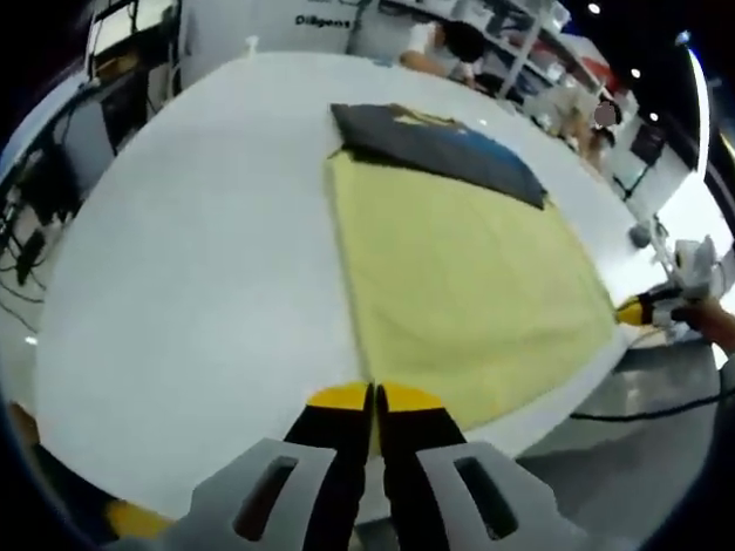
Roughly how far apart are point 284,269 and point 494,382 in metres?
0.156

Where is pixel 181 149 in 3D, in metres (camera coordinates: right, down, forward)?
(-0.229, -0.153, 0.212)

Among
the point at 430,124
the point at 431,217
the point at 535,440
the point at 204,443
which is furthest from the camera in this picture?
the point at 430,124

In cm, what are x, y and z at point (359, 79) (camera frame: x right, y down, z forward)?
(-2.3, -49.0, 48.2)

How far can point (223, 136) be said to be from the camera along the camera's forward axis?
0.235 meters

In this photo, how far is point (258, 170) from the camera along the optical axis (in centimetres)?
20.5

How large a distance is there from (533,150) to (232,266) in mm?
681

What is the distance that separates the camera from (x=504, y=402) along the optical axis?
0.132 m

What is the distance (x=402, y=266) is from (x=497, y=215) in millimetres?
146

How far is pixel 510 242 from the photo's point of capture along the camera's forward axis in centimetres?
21.9

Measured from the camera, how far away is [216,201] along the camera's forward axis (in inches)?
6.92

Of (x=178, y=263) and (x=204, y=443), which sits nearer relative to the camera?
(x=204, y=443)

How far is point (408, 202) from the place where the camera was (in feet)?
0.703

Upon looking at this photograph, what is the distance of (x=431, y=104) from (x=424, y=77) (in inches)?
18.38

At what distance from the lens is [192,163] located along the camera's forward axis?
199 mm

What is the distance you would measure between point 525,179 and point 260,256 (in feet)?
1.247

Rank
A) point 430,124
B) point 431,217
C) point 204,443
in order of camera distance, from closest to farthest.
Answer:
point 204,443 → point 431,217 → point 430,124

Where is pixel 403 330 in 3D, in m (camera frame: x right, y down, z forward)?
(0.022, 0.033, 0.147)

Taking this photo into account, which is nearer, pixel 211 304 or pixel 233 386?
pixel 233 386

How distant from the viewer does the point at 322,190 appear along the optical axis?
0.662ft

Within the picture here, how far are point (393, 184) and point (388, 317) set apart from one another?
0.134 m

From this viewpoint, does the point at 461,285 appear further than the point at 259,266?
Yes

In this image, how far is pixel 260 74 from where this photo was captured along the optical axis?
437mm
